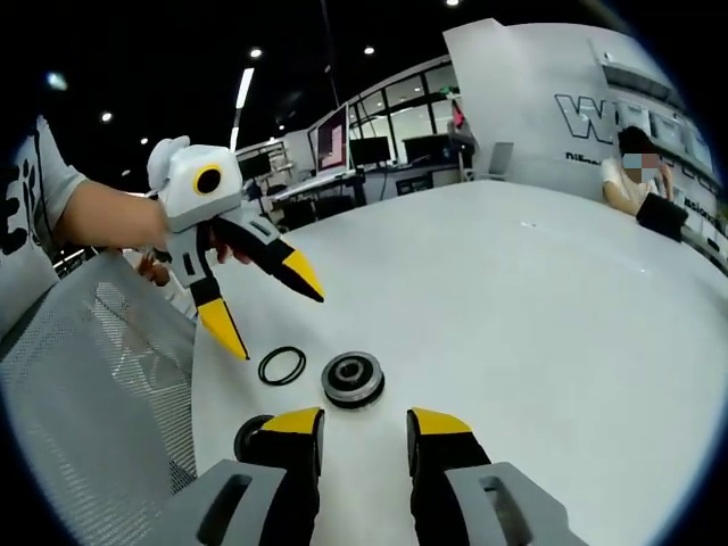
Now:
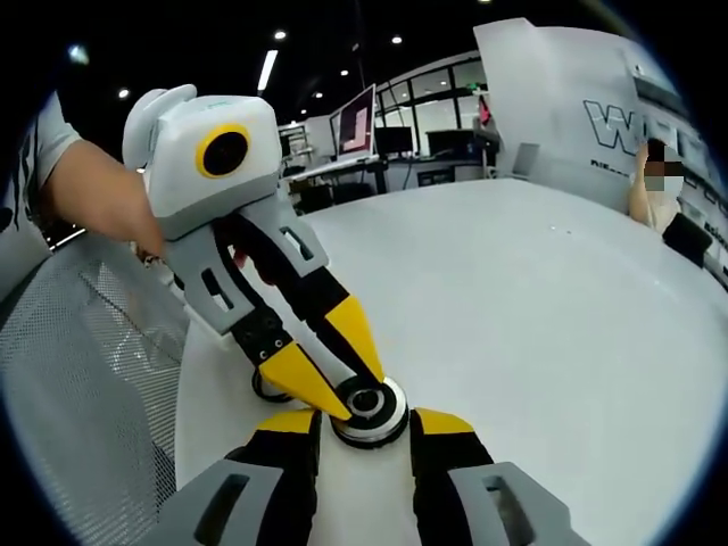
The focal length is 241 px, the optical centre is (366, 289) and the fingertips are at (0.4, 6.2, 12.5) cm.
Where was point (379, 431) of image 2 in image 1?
[361, 390]
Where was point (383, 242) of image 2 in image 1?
[363, 251]
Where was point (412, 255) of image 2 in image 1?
[389, 259]
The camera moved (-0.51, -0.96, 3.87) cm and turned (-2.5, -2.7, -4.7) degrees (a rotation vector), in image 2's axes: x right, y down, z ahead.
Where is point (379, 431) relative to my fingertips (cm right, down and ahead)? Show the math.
Match in image 1: (361, 390)
Lens distortion: too large to triangulate
Depth ≈ 10.1 cm
Right of the camera ≈ 0.6 cm
Down from the camera ≈ 6.8 cm
Offset = (right, down, depth) - fingertips = (0.6, 6.8, 10.1) - (0.4, 6.2, 12.5) = (0.2, 0.6, -2.4) cm
Would closing now pinch that exact spot? yes
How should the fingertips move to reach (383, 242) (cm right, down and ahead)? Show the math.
Match in image 1: (363, 251)
Lens distortion: small
Corrected for the turn = (363, 251) rotated by (2.5, 2.7, 4.7) degrees = (378, 240)
Shift in x = 378 - 383 = -5 px, too small to triangulate
Depth ≈ 32.9 cm
Right of the camera = (x - centre x) · depth / focal length = (383 - 366) · 32.9 / 241 = 2.3 cm
Down from the camera = (y - centre y) · depth / focal length = (242 - 289) · 32.9 / 241 = -6.4 cm
Offset = (right, down, depth) - fingertips = (2.3, -6.4, 32.9) - (0.4, 6.2, 12.5) = (1.9, -12.6, 20.4) cm
Would closing now pinch that exact spot? no
